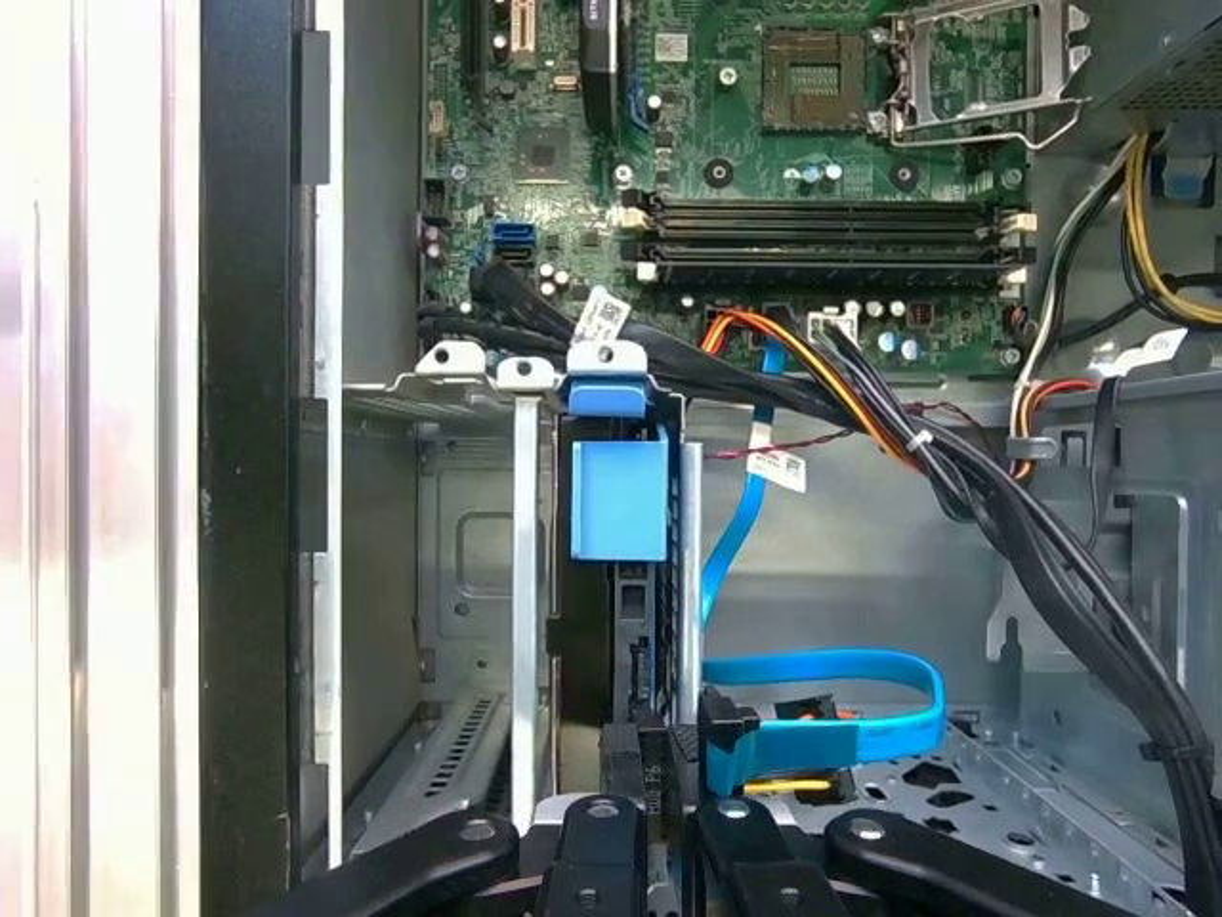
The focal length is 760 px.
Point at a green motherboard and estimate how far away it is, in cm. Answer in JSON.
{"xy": [715, 125], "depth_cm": 30.5}
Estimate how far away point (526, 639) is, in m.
0.17
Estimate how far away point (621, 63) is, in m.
0.26
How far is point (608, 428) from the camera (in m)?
0.17
